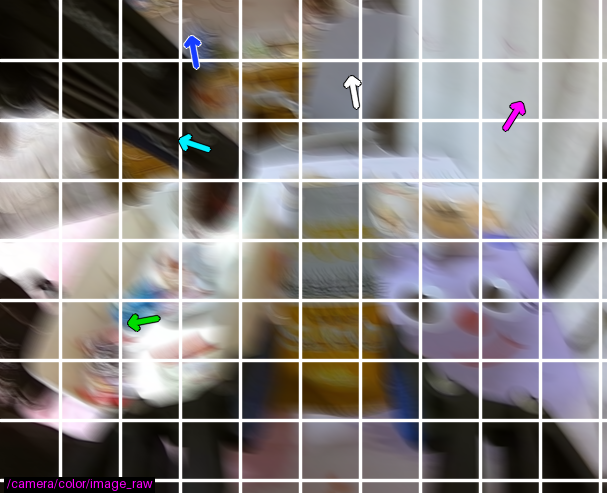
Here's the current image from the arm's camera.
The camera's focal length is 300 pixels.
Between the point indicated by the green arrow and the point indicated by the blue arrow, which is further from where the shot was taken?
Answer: point indicated by the blue arrow
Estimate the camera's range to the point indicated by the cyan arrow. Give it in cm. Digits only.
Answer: 10.4
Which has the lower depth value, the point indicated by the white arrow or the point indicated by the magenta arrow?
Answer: point indicated by the magenta arrow
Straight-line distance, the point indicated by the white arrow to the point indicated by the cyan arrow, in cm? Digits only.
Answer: 82.7
